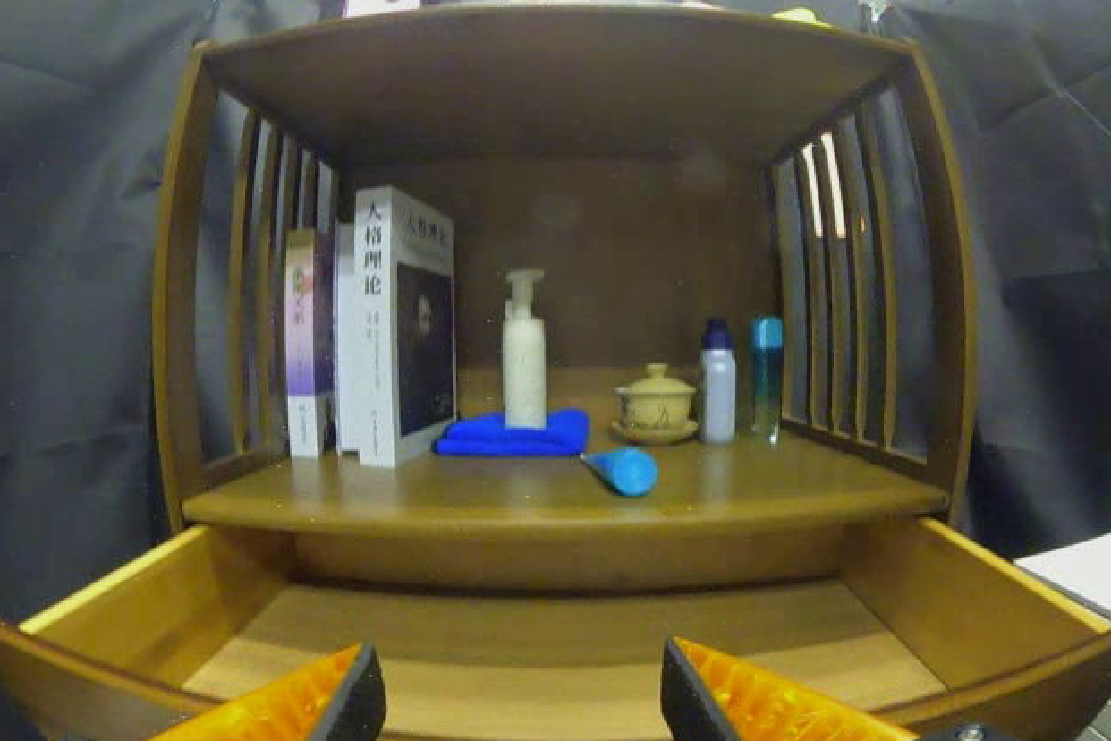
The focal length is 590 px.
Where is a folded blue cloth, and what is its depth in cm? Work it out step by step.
Position in the image: (516, 435)
Opposite edges: (446, 433), (587, 433)
Apparent span = 587 − 446 = 141 px
Physical span ≈ 13.1 cm
Distance = focal length × physical span ÷ apparent span = 590 × 13.1 ÷ 141 = 54.8 cm
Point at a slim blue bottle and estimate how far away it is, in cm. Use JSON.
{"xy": [766, 376], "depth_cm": 56.7}
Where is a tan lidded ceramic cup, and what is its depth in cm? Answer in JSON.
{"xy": [655, 403], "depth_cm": 54.1}
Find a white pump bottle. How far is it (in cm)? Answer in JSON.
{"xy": [525, 355], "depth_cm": 57.0}
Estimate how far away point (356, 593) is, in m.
0.44
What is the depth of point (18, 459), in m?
0.69
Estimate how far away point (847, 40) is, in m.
0.29
